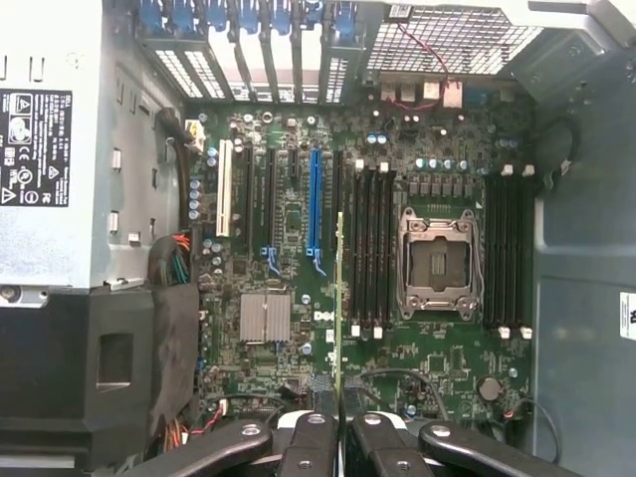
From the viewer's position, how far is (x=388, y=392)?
35.9 centimetres

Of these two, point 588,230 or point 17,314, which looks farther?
point 588,230

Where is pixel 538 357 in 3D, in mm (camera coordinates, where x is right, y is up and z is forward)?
(203, -109, 356)

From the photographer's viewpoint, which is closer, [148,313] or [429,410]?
[148,313]

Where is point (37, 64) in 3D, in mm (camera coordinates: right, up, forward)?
(-155, 96, 214)

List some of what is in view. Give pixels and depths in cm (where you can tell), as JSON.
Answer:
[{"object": "empty processor socket", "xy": [436, 263], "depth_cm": 36.2}, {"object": "motherboard", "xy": [287, 368], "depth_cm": 35.8}, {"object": "ram", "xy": [339, 298]}]

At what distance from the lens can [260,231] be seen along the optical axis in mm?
360

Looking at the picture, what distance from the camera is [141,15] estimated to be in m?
0.246

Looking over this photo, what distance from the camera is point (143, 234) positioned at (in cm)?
28.3

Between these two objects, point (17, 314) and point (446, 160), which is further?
point (446, 160)

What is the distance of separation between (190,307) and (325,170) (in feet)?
0.555

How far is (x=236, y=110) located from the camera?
365 millimetres

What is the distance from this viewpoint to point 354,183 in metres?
0.364

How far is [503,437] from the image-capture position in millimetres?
377

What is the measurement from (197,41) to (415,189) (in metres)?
0.217

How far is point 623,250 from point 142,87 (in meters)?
0.352

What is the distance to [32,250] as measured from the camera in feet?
0.692

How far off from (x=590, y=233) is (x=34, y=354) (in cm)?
38.1
